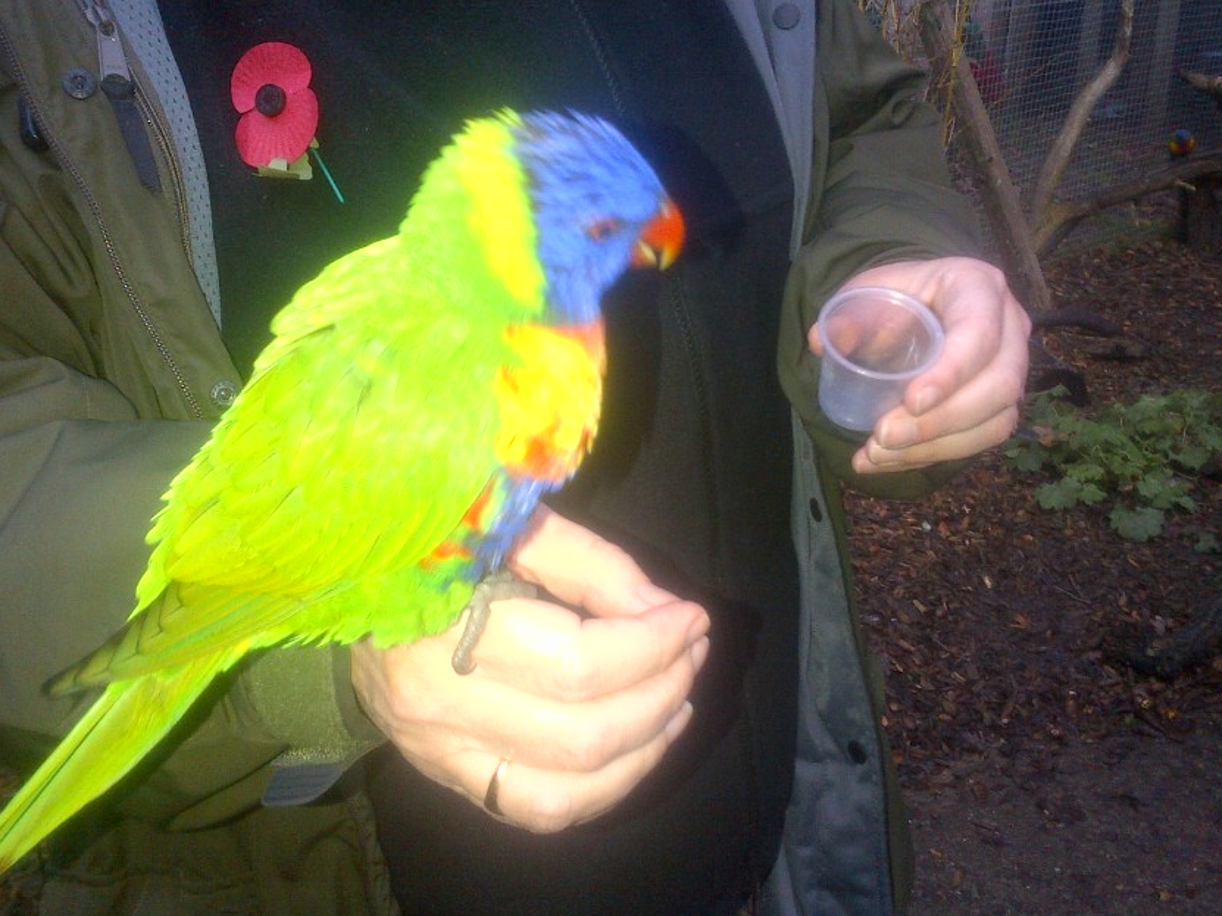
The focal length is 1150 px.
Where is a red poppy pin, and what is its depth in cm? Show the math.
Pixel: (278, 112)
Edges: (262, 44), (291, 177)
Apparent size = √((291 - 262)² + (177 - 44)²) = 136 px
Actual size ≈ 4.7 cm
Depth = focal length × actual size / apparent size = 1150 × 4.7 / 136 = 39.7 cm
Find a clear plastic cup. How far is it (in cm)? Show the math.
Pixel: (872, 353)
Edges: (835, 424), (905, 294)
Apparent size = √((905 - 835)² + (424 - 294)²) = 148 px
Actual size ≈ 5.6 cm
Depth = focal length × actual size / apparent size = 1150 × 5.6 / 148 = 43.5 cm
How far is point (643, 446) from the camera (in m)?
0.445
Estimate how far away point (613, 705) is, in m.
0.335
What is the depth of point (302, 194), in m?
0.420
